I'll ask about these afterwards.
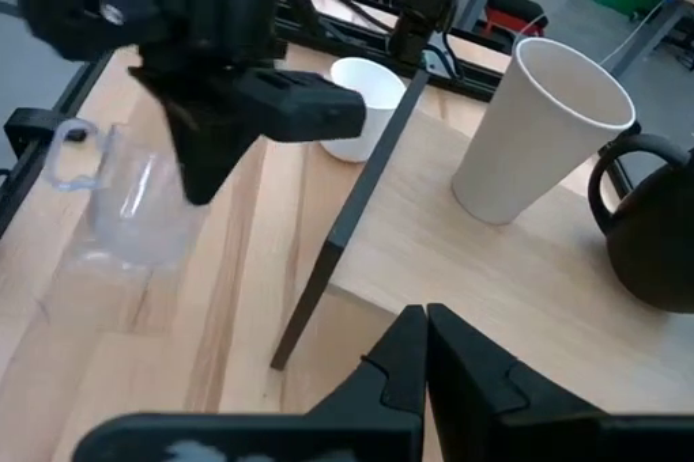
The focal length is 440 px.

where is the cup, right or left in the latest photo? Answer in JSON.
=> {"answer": "right"}
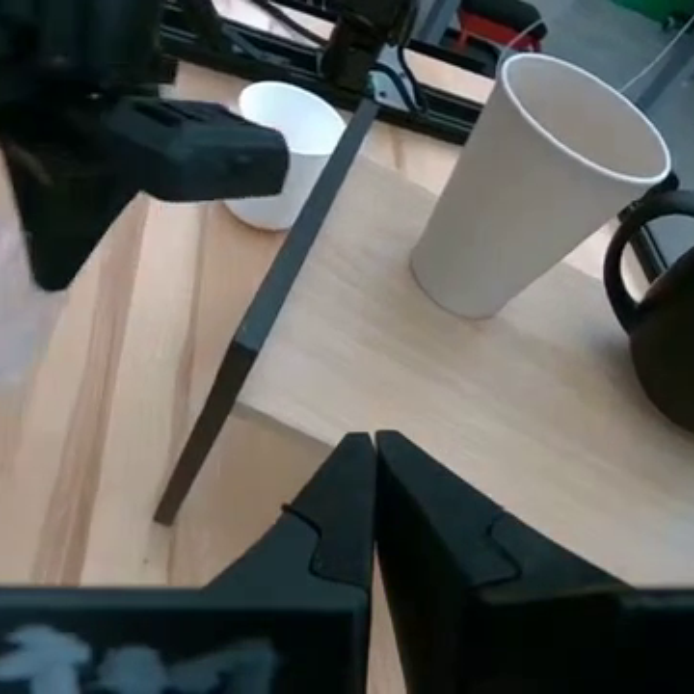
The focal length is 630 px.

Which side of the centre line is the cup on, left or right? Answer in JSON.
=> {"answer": "right"}
